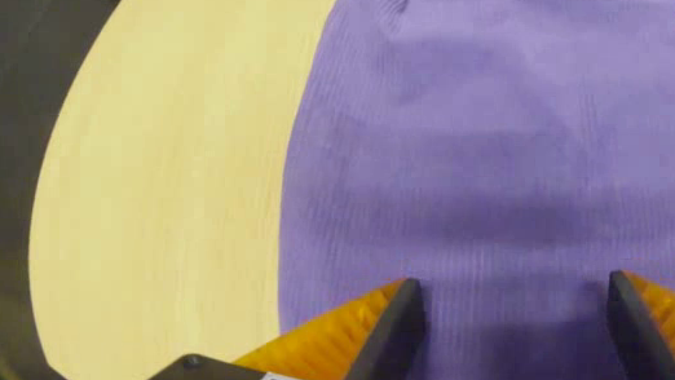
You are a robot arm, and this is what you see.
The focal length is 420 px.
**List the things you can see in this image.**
A purple cloth, a pale yellow tabletop, a dark area beyond its edge, and the gripper's orange and black fingers.

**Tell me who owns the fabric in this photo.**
The photo doesn't show who owns the fabric, so I can't tell.

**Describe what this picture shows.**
A gripper with orange and black fingers is over a piece of purple ribbed fabric lying on a pale yellow, wood-like surface with a curved edge.

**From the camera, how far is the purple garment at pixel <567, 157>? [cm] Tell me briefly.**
15.2cm, roughly.

